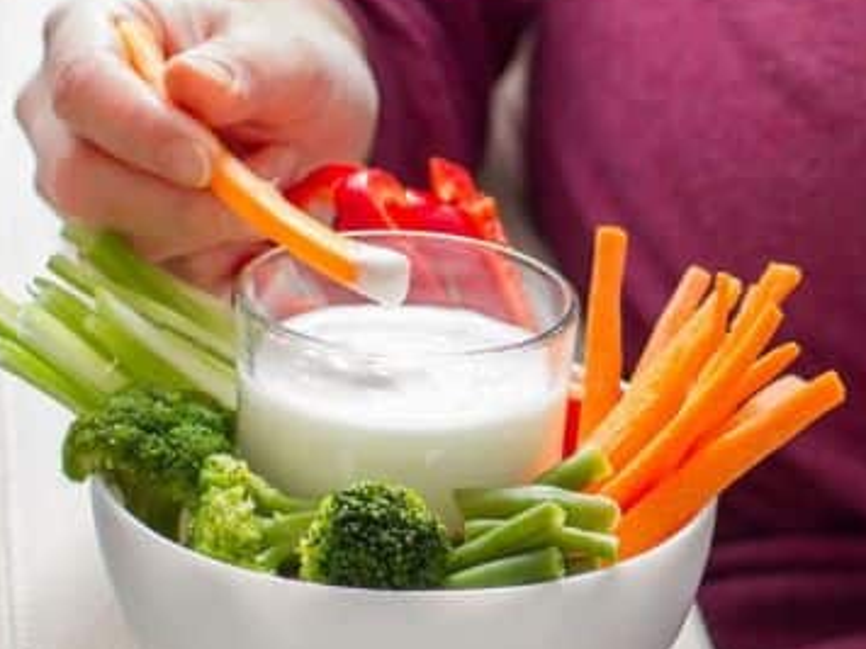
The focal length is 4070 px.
<question>Would you say the glass cup at (405,370) is wider than 4 cm? (yes/no)</question>
<answer>Yes.</answer>
<question>I'm curious how wide the orange carrot stick at (273,202) is. Measure in cm. Number only.</question>
<answer>1.1</answer>
<question>How long is the orange carrot stick at (273,202) (cm)? Number only.</question>
<answer>10.0</answer>
<question>Estimate the distance from the camera to the orange carrot stick at (273,202). Measure in cm. Number only.</question>
<answer>104.1</answer>
